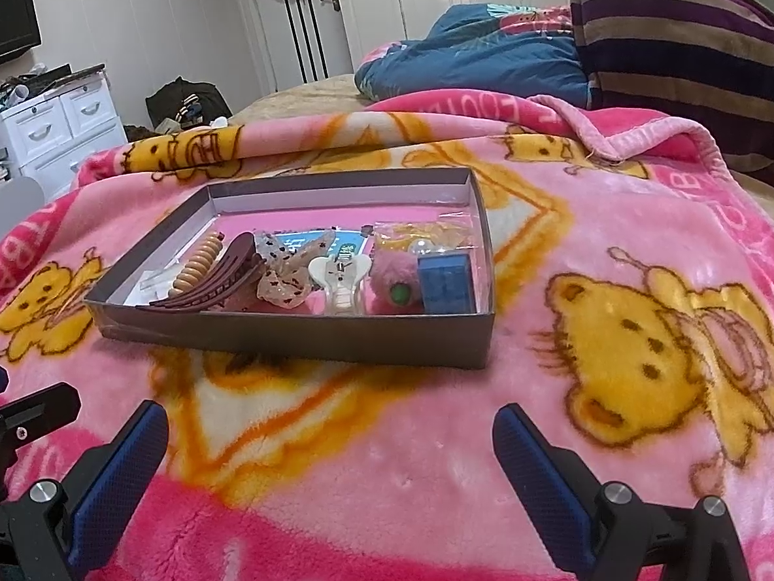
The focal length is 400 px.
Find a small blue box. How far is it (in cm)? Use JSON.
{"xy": [448, 292], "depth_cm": 22.9}
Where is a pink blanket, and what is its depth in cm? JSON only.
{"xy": [331, 542], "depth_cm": 15.5}
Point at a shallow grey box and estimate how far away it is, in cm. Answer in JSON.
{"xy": [393, 339], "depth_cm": 22.0}
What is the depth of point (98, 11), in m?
1.481
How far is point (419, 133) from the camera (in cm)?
52.3
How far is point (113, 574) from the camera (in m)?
0.150
